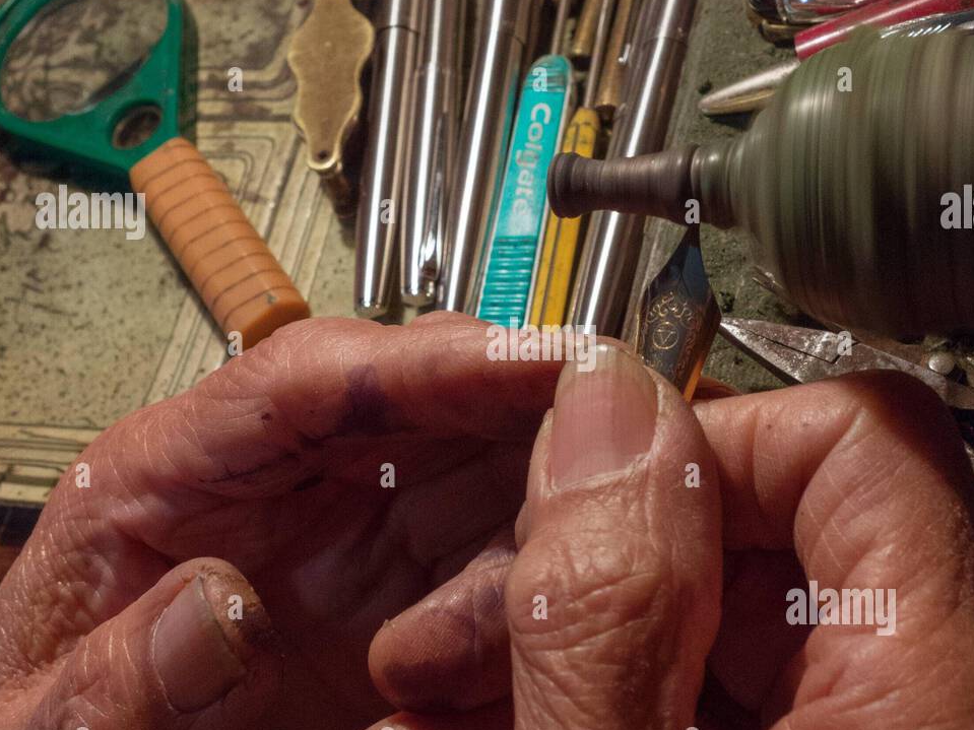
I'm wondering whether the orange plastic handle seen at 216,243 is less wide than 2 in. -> Yes.
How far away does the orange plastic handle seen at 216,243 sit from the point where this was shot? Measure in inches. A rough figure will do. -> It's about 18 in away.
